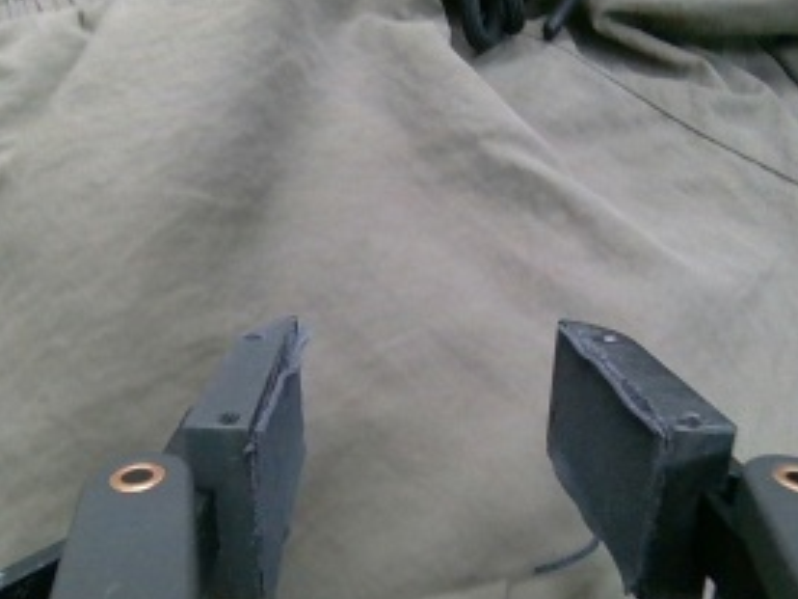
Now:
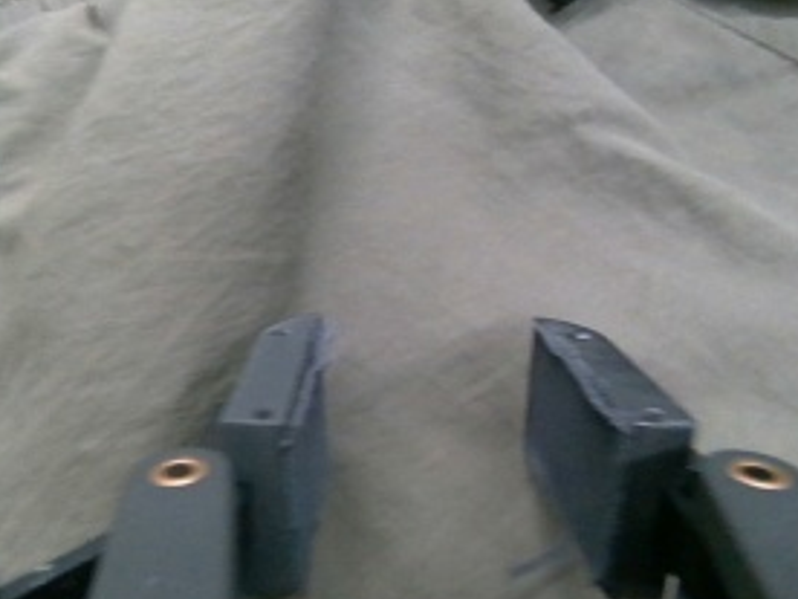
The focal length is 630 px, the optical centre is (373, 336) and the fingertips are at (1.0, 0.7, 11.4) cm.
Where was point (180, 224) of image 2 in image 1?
[148, 193]
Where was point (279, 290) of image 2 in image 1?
[231, 258]
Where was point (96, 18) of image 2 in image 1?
[84, 20]
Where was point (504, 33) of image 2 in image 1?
[427, 65]
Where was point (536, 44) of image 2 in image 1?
[452, 76]
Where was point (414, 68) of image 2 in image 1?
[353, 87]
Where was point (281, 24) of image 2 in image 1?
[236, 19]
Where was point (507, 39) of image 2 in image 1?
[429, 69]
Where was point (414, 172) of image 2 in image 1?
[350, 170]
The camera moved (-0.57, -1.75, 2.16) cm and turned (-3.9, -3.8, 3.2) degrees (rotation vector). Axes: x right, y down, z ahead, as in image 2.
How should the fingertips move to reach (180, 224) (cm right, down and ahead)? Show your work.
Same point in image 1: (148, 193)
Lens distortion: small
With the camera's turn undone = (148, 193) rotated by (3.9, 3.8, -3.2) degrees = (182, 162)
Parallax in y = 162 - 224 = -62 px
Pixels from centre = 162 - 336 = -174 px
Depth = (focal length · move down - pixels from centre · move ahead) / parallax = (630 · (-1.75) - (-174) · 2.16) / (-62) = (-1102.5 - (-375.84)) / (-62) = -726.66 / (-62) = 11.7 cm
Right of the camera = (x - centre x) · depth / focal length = (180 - 373) · 11.7 / 630 = -3.6 cm
Down from the camera = (y - centre y) · depth / focal length = (224 - 336) · 11.7 / 630 = -2.1 cm
Offset = (right, down, depth) - fingertips = (-3.6, -2.1, 11.7) - (1.0, 0.7, 11.4) = (-4.6, -2.8, 0.3) cm
If I closed now, would that point be between the fingertips? no
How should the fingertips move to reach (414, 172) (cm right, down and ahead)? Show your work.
Same point in image 1: (350, 170)
Lens distortion: small
With the camera's turn undone = (350, 170) rotated by (3.9, 3.8, -3.2) degrees = (381, 124)
Parallax in y = 124 - 172 = -48 px
Pixels from centre = 124 - 336 = -212 px
Depth = (focal length · move down - pixels from centre · move ahead) / parallax = (630 · (-1.75) - (-212) · 2.16) / (-48) = (-1102.5 - (-457.92)) / (-48) = -644.58 / (-48) = 13.4 cm
Right of the camera = (x - centre x) · depth / focal length = (414 - 373) · 13.4 / 630 = 0.9 cm
Down from the camera = (y - centre y) · depth / focal length = (172 - 336) · 13.4 / 630 = -3.5 cm
Offset = (right, down, depth) - fingertips = (0.9, -3.5, 13.4) - (1.0, 0.7, 11.4) = (-0.1, -4.2, 2.0) cm
If I closed now, would that point be between the fingertips? no
